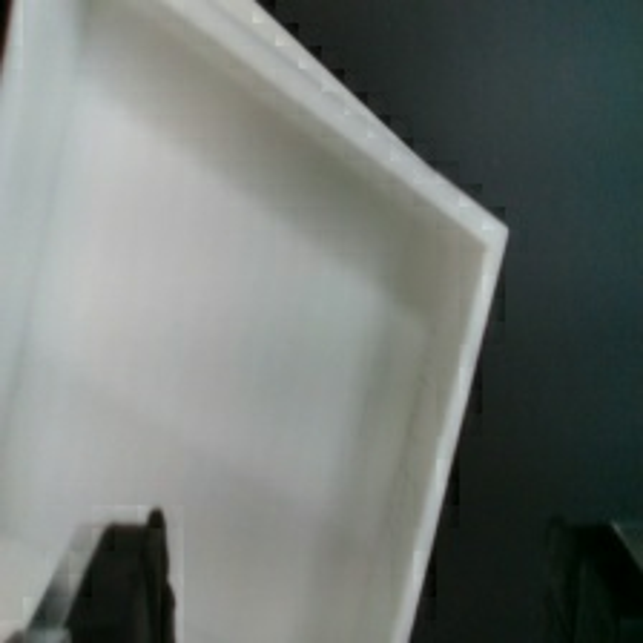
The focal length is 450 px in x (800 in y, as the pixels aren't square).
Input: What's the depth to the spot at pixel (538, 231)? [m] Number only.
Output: 0.242
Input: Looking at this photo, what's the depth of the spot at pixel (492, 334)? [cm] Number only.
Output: 24.2
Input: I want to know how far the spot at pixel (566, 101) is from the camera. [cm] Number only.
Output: 23.9
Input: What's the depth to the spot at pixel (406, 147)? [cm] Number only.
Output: 22.8
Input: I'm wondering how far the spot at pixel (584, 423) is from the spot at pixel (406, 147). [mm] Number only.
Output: 134
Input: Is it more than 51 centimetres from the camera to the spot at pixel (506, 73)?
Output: No
